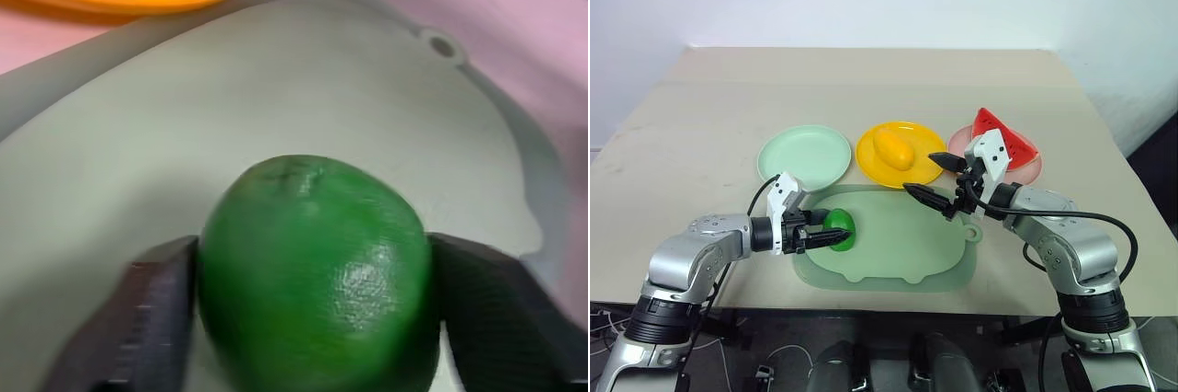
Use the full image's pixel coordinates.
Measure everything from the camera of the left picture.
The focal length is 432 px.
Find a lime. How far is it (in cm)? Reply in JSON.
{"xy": [320, 297], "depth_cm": 7.7}
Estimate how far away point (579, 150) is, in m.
0.27
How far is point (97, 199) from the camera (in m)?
0.13
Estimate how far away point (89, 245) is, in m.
0.12
